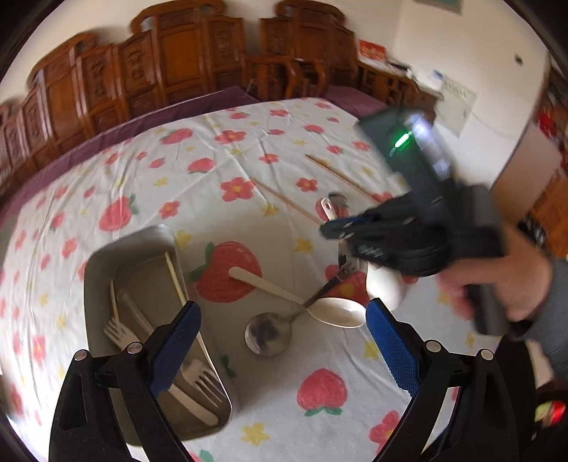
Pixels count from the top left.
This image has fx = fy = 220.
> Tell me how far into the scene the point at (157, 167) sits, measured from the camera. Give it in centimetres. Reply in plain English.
The distance from the camera to the point at (157, 167) is 35.1 cm.
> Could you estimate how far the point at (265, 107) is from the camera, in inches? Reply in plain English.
From the lens, the point at (265, 107) is about 21.1 in away.
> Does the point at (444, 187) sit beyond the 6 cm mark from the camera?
yes
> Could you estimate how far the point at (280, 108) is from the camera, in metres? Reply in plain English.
Seen from the camera, the point at (280, 108) lies at a depth of 0.538 m.
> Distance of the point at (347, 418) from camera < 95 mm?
no
